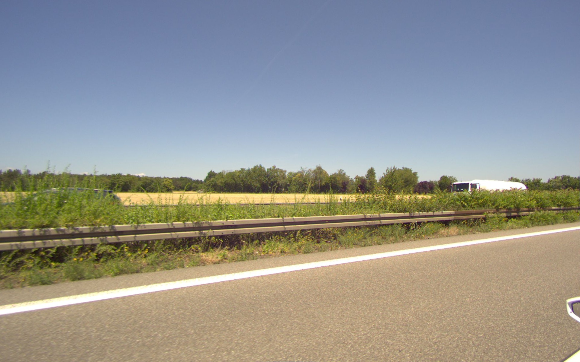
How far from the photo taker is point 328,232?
8.37 m

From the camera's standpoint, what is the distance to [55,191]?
6086 mm

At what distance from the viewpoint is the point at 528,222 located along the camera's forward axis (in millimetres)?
12295

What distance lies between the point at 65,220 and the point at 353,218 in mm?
6392

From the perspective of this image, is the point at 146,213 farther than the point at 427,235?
No

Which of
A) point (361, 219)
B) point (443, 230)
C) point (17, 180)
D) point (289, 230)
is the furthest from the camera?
point (443, 230)

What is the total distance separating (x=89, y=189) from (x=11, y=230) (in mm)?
1150

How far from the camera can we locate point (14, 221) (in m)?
4.55

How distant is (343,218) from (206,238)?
3.72 metres

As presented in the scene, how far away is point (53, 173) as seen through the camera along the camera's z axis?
5450 millimetres

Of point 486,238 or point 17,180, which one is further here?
point 486,238

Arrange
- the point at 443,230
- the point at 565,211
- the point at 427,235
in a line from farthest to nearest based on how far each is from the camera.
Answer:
the point at 565,211, the point at 443,230, the point at 427,235

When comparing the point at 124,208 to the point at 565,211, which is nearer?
the point at 124,208

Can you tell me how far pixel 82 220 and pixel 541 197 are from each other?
59.2 ft

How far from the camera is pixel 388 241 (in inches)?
305

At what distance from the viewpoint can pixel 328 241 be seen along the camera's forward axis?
7.25 metres

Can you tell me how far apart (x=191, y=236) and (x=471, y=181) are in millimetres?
36972

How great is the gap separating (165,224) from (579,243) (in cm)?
1053

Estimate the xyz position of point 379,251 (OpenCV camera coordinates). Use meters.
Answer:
(1.92, 1.45, 6.57)

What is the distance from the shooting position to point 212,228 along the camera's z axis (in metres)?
6.06

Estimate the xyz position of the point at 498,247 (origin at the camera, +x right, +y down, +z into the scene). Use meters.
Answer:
(5.02, 1.51, 7.24)

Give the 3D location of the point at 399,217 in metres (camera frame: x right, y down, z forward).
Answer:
(3.28, 1.02, 9.05)

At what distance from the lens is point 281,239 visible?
6987 millimetres
